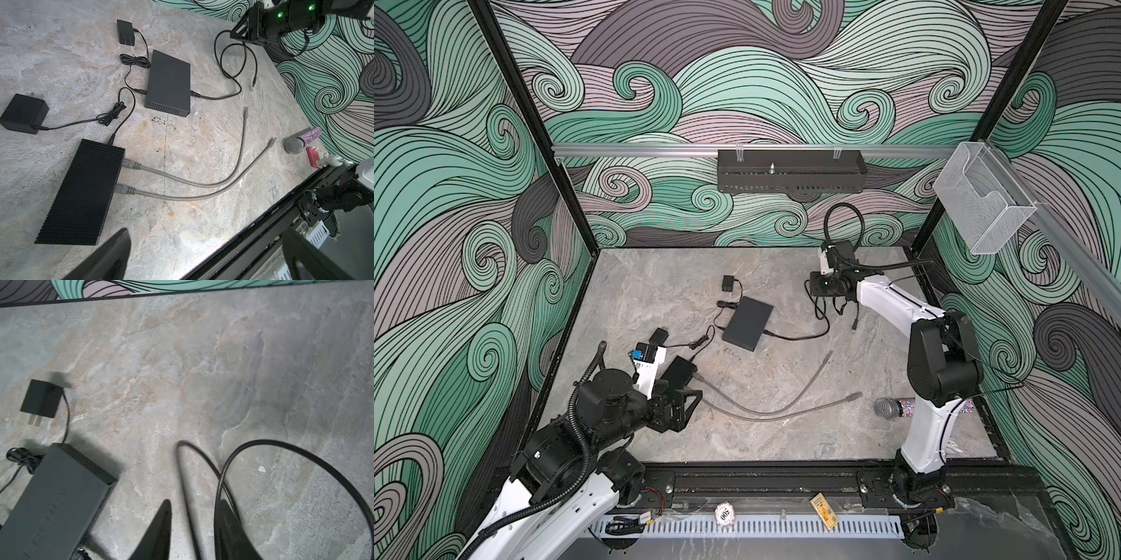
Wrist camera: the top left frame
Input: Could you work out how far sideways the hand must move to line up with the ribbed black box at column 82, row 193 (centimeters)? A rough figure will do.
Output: left 18 cm
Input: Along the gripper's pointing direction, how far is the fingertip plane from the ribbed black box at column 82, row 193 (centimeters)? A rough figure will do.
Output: about 12 cm
